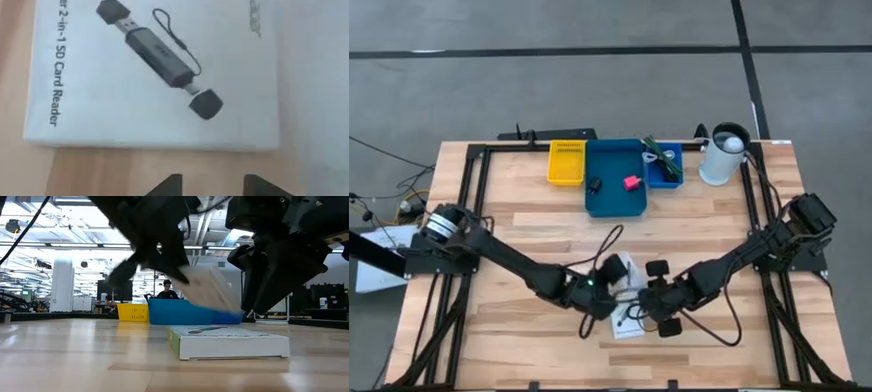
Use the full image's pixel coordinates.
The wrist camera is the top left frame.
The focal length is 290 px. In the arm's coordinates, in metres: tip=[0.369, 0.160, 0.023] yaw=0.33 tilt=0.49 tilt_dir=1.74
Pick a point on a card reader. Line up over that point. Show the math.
Card reader: pixel (155, 63)
Going straight down, the gripper lands at: (201, 180)
Error right in the image: about -0.023 m
Error up in the image: about 0.056 m
Image right, in the arm's axes = (cos(yaw), sin(yaw)) = (cos(0.33), sin(0.33)) = (0.946, 0.324)
Image up, in the arm's axes = (-sin(yaw), cos(yaw)) = (-0.324, 0.946)
Move = error right * image right + error up * image up = -0.023 * (0.946, 0.324) + 0.056 * (-0.324, 0.946) = (-0.040, 0.046) m
Target = tip + move = (0.369, 0.160) + (-0.040, 0.046) = (0.329, 0.206) m
Distance to move = sqrt((-0.040)^2 + 0.046^2) = 0.061 m
Lined up to begin with (within 0.02 m)? 0.061 >= 0.02, so no
